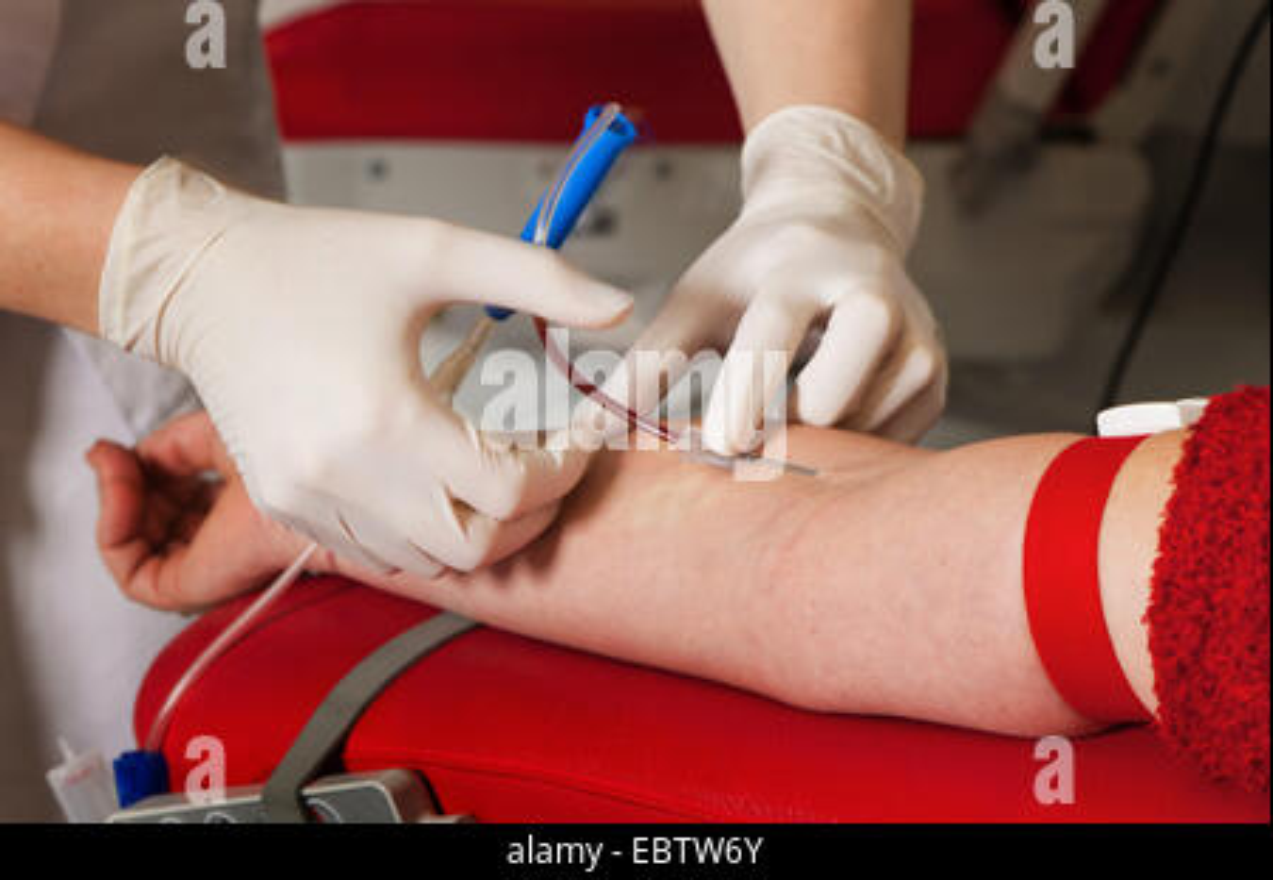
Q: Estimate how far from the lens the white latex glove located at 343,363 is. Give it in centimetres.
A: 75.9 centimetres
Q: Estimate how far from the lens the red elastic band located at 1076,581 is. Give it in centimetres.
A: 66.0 centimetres
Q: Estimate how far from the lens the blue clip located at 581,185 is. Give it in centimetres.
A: 74.2 centimetres
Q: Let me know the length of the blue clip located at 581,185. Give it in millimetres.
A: 86 millimetres
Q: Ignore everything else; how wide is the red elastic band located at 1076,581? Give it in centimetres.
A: 2.4 centimetres
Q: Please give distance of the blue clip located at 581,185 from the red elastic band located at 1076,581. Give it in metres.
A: 0.227 metres
